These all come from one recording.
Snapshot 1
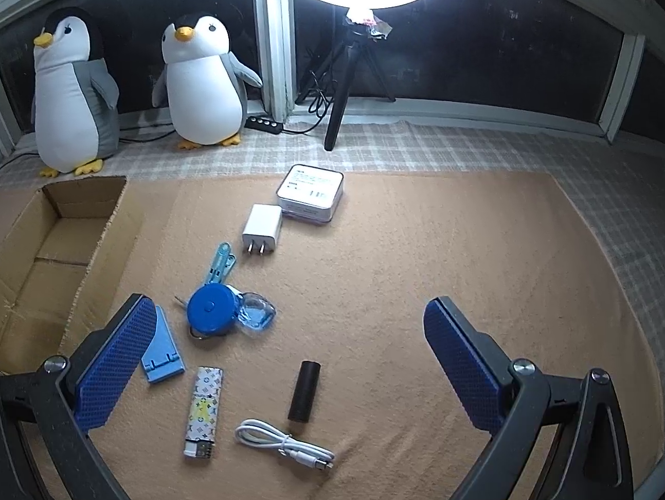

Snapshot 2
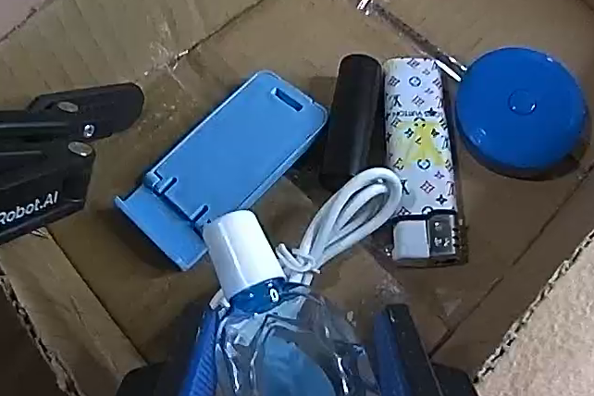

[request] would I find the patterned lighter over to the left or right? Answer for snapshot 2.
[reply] Right.
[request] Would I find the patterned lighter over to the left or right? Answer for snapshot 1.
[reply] Left.
